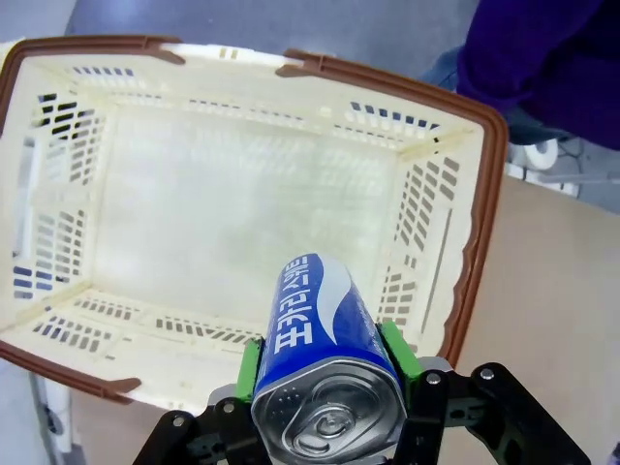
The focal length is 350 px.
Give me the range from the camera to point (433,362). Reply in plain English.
Around 115 mm.

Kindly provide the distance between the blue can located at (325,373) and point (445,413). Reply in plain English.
Around 36 mm.

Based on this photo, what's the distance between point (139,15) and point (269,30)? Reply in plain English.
Around 490 mm.

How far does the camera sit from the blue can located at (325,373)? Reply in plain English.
96 mm or so.

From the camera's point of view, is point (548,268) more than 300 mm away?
Yes.

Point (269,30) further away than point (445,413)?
Yes.

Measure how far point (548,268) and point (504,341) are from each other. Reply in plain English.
Straight line: 140 mm.

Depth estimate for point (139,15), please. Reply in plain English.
Roughly 990 mm.

